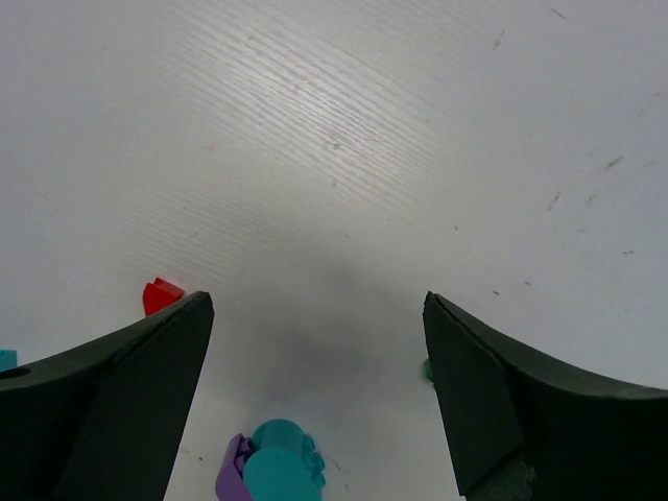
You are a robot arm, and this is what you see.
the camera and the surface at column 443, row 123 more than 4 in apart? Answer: Yes
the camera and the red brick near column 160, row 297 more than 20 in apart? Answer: No
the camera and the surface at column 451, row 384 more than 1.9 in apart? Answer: Yes
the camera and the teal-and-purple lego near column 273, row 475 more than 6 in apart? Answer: Yes
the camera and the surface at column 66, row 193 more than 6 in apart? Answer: Yes
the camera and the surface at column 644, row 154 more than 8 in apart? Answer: Yes
